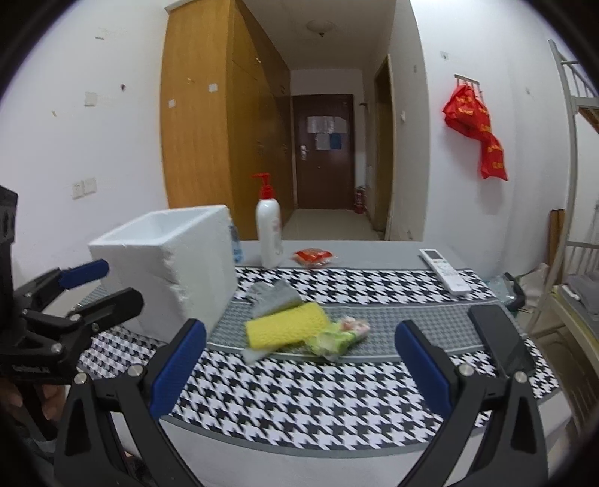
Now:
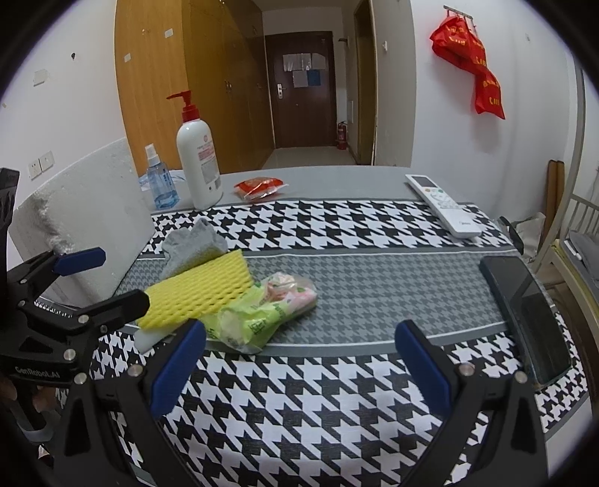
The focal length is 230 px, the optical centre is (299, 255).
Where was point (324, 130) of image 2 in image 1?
[343, 194]
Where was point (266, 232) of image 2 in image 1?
[325, 291]
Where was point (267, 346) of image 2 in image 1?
[341, 357]
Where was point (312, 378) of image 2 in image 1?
[369, 373]
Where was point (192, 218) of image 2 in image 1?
[261, 275]
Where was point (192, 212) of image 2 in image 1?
[260, 270]
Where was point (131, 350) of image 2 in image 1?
[236, 363]
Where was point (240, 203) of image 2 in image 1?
[300, 268]
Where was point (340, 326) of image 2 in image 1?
[382, 347]
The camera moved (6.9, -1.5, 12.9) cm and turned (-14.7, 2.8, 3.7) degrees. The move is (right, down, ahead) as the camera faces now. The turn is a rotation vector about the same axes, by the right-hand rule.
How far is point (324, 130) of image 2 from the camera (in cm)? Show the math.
In image 1: (343, 194)
Lens distortion: too large to triangulate
Depth ≈ 334.1 cm
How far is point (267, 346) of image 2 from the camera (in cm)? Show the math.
In image 1: (341, 357)
Lens distortion: too large to triangulate
Depth ≈ 16.4 cm
